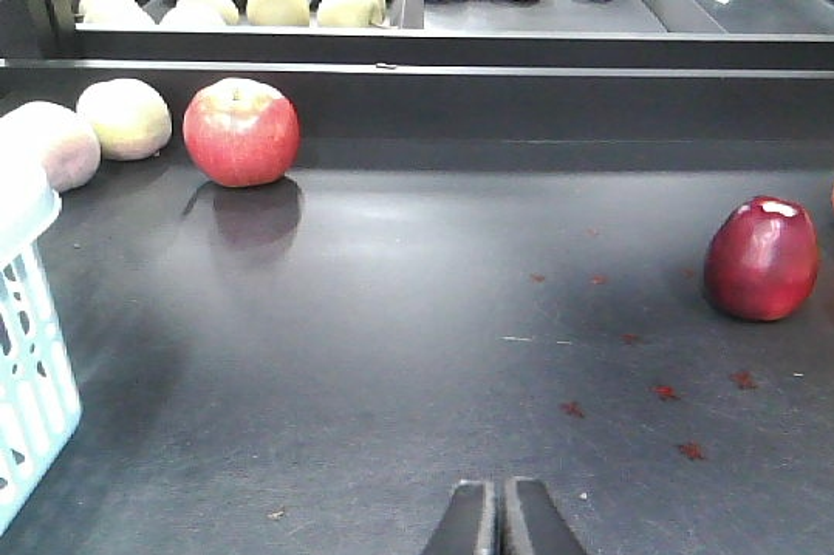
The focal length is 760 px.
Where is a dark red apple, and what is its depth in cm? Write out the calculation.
Position in the image: (762, 262)
Opposite edges: (748, 319), (778, 199)
Size in the image = √((778 − 748)² + (319 − 199)²) = 124 px
True size ≈ 8.6 cm
Distance from the camera = focal length × true size ÷ size in the image = 760 × 8.6 ÷ 124 = 52.7 cm
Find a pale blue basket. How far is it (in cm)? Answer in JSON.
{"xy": [39, 394], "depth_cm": 40.1}
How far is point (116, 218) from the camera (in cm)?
66.5
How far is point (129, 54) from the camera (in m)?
0.861
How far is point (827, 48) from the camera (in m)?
0.903
